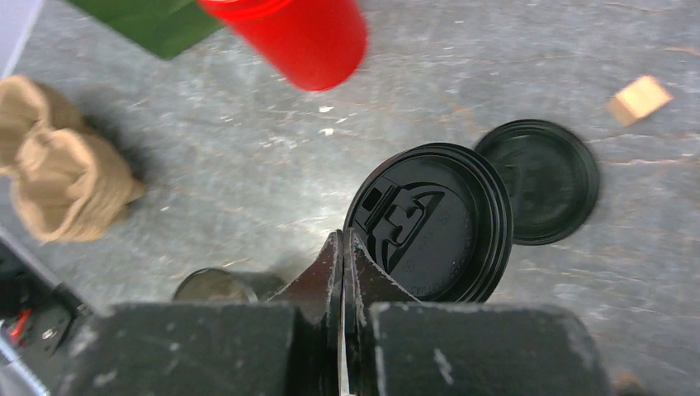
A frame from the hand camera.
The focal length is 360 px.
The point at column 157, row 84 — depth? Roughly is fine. 0.45 meters
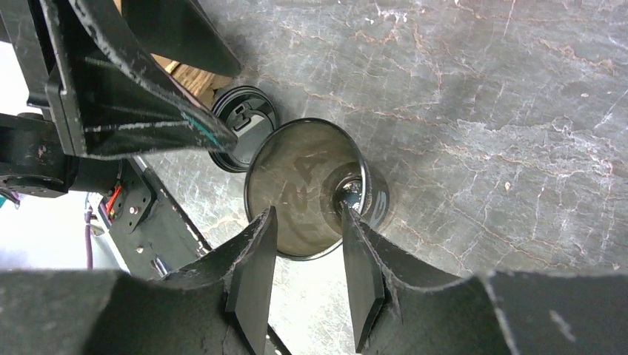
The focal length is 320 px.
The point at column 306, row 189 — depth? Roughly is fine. 0.26 meters
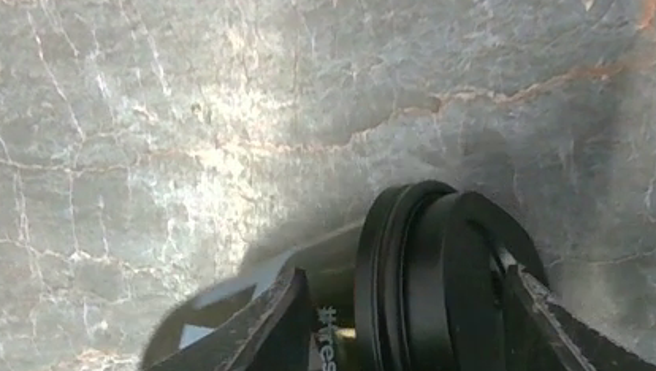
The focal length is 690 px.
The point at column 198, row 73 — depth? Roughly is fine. 0.22 meters
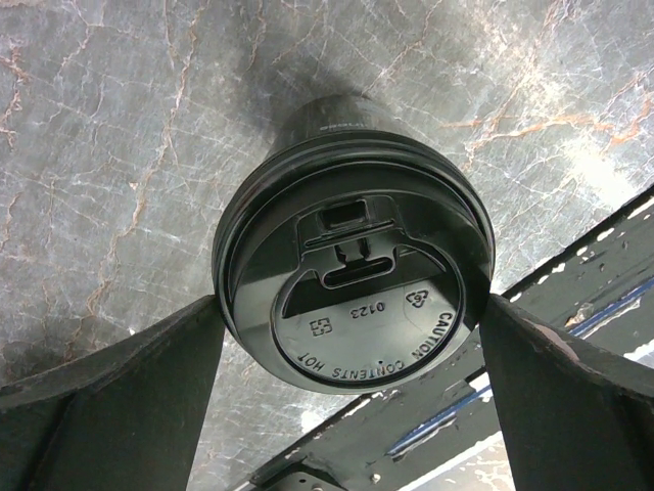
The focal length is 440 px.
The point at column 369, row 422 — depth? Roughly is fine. 0.35 meters
